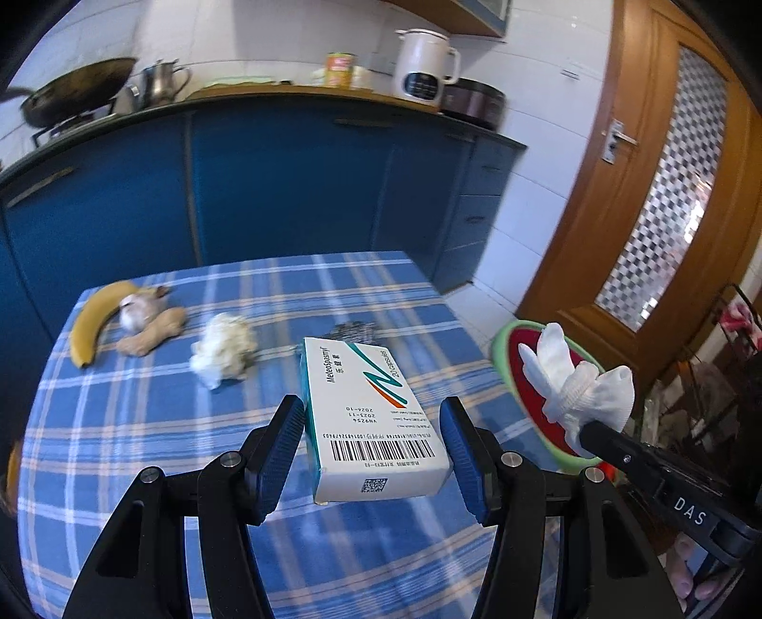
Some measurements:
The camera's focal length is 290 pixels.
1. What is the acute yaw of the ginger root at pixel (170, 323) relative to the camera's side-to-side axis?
48°
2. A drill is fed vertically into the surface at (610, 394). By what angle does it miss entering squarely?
55°
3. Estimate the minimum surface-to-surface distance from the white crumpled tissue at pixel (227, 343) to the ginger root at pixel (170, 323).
5.8 cm
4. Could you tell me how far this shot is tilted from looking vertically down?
52°
